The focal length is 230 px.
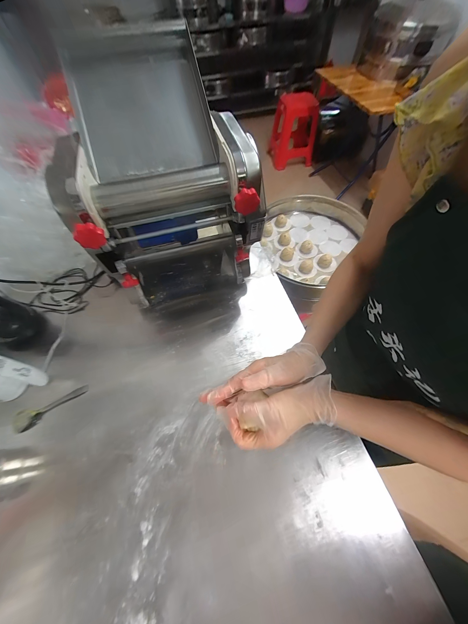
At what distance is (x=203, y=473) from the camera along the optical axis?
1.539 feet

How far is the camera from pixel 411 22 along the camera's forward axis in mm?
1332

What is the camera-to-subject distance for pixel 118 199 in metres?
0.408

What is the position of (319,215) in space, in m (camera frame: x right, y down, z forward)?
(0.410, -0.464, 1.098)

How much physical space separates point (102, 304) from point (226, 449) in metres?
0.583

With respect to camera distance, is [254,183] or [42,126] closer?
[254,183]

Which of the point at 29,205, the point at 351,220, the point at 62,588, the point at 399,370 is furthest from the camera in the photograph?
the point at 351,220

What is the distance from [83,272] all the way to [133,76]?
52.8 cm

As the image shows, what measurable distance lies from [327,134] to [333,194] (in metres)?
0.508

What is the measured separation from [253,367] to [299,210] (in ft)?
3.313

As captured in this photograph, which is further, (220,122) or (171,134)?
(171,134)

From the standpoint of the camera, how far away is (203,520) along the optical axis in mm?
432

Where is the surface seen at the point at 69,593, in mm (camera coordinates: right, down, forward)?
(-275, 471, 381)

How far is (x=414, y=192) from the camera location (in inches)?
9.78

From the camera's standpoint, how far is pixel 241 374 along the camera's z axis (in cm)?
33.4

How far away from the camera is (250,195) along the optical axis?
15.51 inches

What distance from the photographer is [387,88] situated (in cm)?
154.3

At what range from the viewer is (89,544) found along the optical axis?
413mm

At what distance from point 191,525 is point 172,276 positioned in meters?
0.596

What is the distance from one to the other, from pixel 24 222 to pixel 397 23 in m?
2.262

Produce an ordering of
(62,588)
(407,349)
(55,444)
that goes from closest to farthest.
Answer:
(407,349) → (62,588) → (55,444)

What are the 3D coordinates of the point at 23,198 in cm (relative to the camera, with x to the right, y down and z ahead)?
(-60.4, -32.6, 65.7)

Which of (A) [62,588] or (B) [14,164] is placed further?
(B) [14,164]
